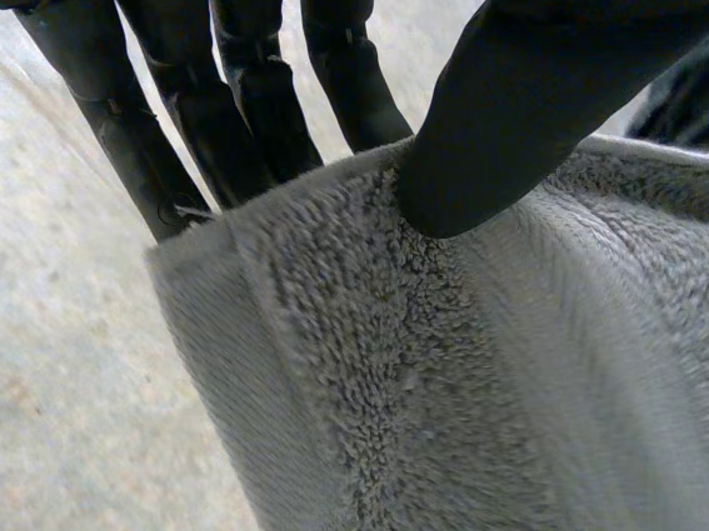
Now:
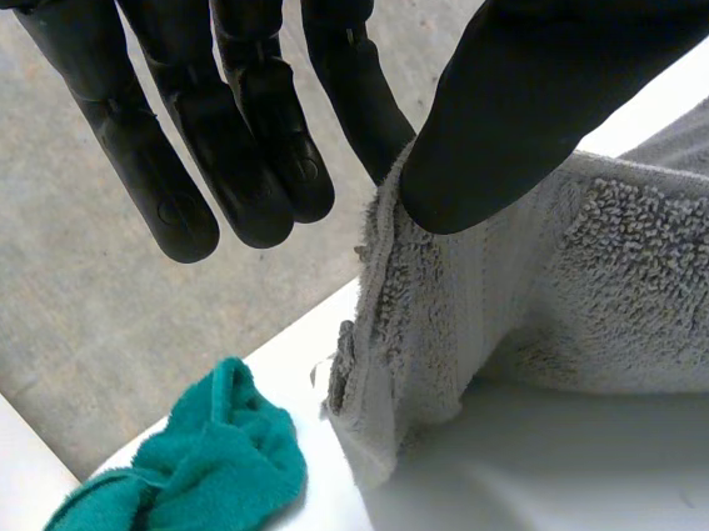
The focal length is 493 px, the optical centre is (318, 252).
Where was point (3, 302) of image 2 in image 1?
out of view
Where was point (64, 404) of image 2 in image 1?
out of view
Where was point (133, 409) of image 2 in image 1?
out of view
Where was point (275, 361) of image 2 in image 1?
out of view
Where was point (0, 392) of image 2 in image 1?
out of view
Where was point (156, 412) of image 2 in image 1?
out of view
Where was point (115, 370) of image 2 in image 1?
out of view
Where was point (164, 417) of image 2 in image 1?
out of view
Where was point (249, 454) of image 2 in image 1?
out of view
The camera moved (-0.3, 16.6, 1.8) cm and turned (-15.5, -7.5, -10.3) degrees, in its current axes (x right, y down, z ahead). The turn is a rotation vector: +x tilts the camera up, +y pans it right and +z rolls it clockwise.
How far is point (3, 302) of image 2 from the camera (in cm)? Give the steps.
Match in image 1: out of view, so can't triangulate
Depth ≈ 59.9 cm
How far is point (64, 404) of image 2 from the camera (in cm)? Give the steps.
Match in image 1: out of view, so can't triangulate
Depth ≈ 62.5 cm
